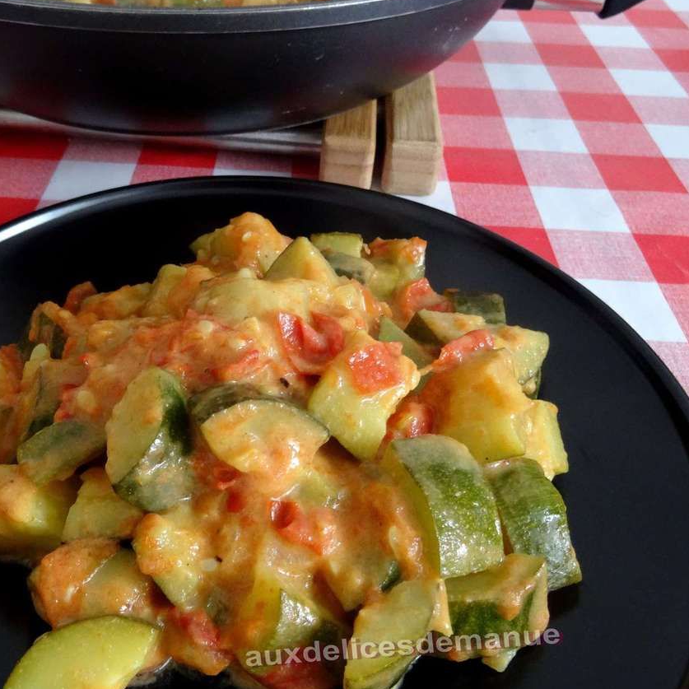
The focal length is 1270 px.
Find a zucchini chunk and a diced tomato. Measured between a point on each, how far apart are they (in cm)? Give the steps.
Zucchini chunk: pixel (151, 444), depth ≈ 29.4 cm
Diced tomato: pixel (299, 681), depth ≈ 28.7 cm
Difference in the image plane ≈ 6.3 cm
Depth difference = 29.4 - 28.7 = 0.7 cm
Total distance = √(difference in the image plane² + depth difference²) = √(6.3² + 0.7²) = 6.3 cm
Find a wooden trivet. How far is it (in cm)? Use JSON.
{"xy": [334, 144], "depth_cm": 47.2}
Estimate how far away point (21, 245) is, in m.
0.395
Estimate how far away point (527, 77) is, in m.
0.602
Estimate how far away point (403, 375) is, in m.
0.314
